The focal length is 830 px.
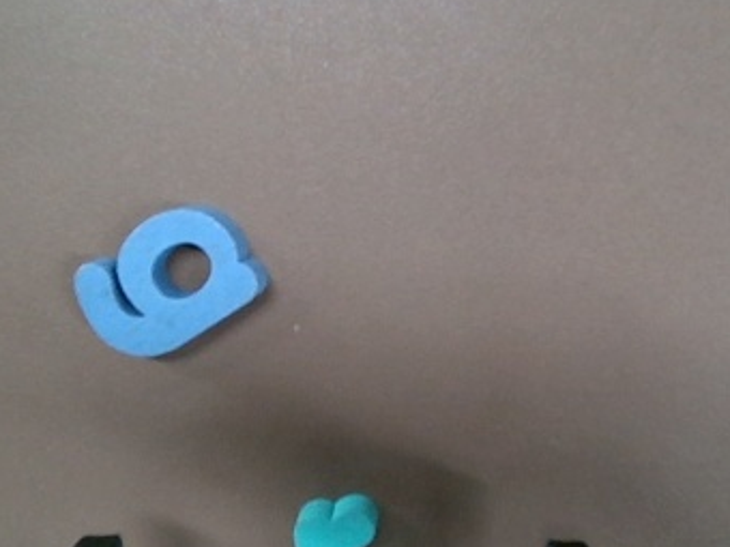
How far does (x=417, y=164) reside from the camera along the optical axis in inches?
6.37

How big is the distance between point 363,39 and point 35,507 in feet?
0.383

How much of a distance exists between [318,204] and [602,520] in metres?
0.086

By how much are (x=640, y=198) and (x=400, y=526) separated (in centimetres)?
8.2

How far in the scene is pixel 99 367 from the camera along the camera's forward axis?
17.0 cm

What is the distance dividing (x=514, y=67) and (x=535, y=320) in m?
0.050

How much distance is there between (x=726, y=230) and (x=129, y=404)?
12.4 centimetres

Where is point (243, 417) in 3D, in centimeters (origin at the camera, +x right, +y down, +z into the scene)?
(-2.4, 2.9, 17.0)

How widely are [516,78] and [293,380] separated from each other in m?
0.074

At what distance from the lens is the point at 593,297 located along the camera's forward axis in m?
0.163

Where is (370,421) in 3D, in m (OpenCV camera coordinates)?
(0.001, 0.030, 0.168)

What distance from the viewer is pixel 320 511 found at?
0.547 ft

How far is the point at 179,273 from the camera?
0.166 m

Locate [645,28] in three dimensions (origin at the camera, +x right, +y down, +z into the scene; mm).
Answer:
(54, -47, 156)

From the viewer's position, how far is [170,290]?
163 millimetres

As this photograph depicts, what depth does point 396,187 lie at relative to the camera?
0.163 metres

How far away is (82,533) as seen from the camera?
175mm

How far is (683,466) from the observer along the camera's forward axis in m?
0.166
